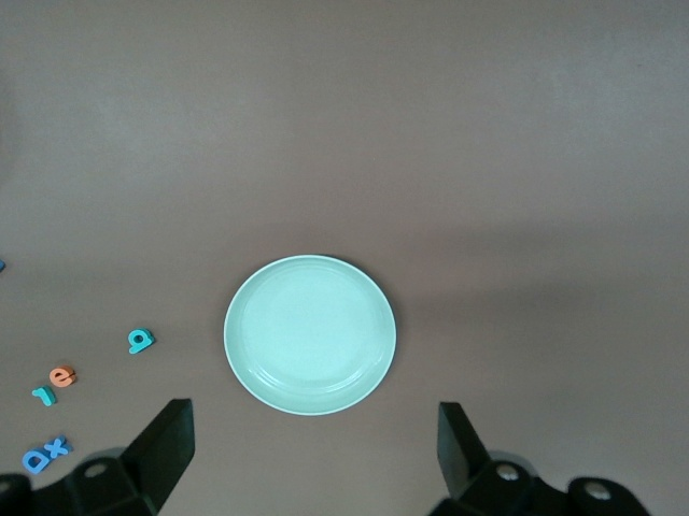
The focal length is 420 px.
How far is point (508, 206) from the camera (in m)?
0.474
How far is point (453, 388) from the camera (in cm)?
52.3
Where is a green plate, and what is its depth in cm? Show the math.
Location: (311, 334)
Endpoints: (223, 335), (396, 335)
Span in pixels = 396 - 223 = 173 px
Physical span: about 19.9 cm
Distance = focal length * physical span / span in pixels = 420 * 19.9 / 173 = 48.3 cm
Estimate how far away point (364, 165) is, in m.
0.463
